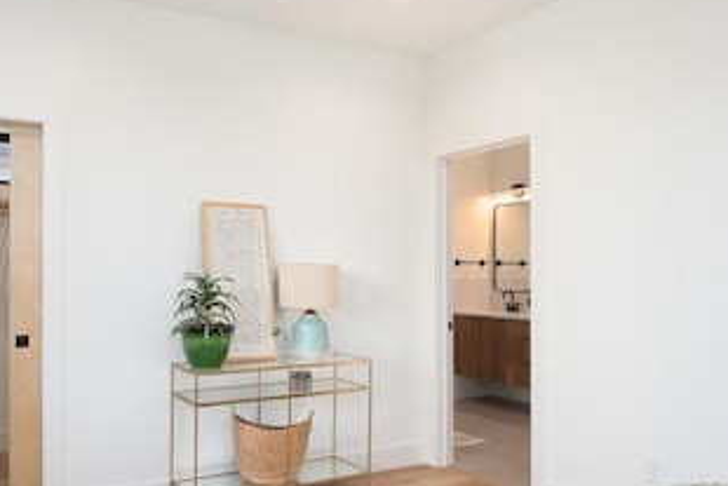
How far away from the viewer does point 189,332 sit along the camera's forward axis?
3.28m

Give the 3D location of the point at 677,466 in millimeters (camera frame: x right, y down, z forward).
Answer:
(1404, 1030, 3129)

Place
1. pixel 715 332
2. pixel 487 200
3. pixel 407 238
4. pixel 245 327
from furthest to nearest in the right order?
1. pixel 487 200
2. pixel 407 238
3. pixel 245 327
4. pixel 715 332

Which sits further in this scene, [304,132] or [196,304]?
[304,132]

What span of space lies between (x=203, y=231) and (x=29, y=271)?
0.96 metres

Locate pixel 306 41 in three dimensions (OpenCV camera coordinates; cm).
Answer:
(-39, -126, 412)

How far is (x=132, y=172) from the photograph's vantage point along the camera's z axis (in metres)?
3.42

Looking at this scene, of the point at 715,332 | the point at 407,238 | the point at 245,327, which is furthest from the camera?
the point at 407,238

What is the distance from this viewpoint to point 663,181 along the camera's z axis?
329cm

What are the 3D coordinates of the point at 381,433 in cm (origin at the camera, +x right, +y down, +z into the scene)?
(9, 126, 425)

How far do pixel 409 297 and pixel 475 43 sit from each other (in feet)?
5.50

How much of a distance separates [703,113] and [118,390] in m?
3.13

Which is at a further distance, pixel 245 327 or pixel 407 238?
pixel 407 238

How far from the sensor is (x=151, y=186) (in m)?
3.48

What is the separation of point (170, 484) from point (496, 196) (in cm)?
466

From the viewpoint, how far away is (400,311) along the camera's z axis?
441 centimetres

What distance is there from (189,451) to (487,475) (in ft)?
6.34

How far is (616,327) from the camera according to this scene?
11.3 ft

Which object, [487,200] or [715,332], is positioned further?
[487,200]

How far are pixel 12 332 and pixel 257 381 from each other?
1.38 metres

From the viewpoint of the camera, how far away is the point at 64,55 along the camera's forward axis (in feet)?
10.7

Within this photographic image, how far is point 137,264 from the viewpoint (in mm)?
3401

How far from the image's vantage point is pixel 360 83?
4.34 m
